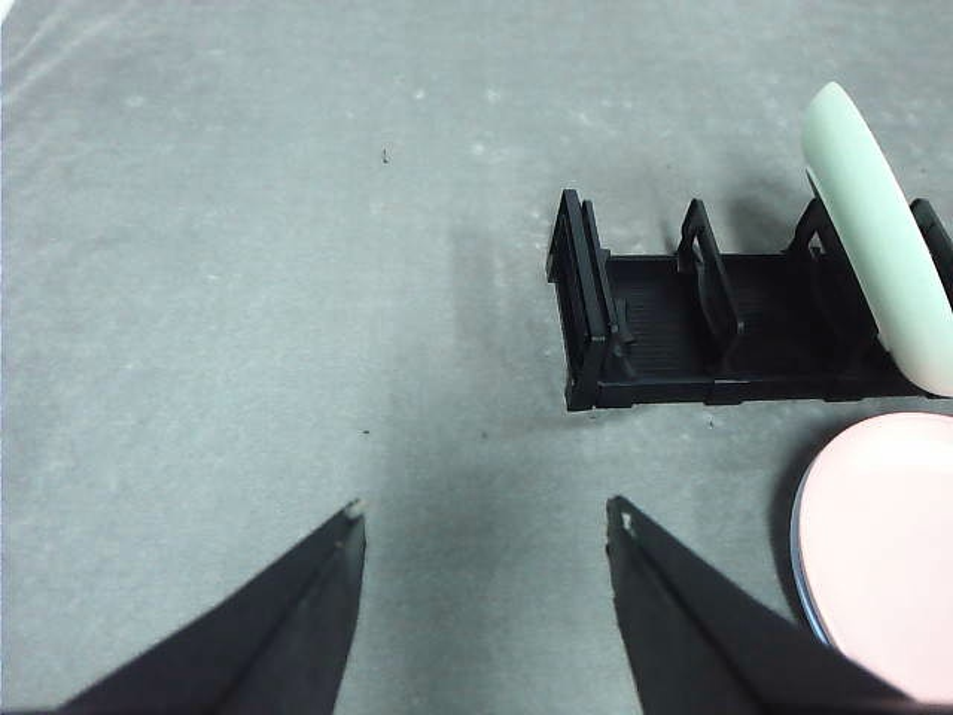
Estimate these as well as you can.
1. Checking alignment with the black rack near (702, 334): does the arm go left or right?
right
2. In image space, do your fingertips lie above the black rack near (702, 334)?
no
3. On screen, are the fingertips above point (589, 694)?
yes
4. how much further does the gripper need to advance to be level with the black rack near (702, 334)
320 mm
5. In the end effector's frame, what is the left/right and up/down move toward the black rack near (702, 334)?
140 mm right; 71 mm down
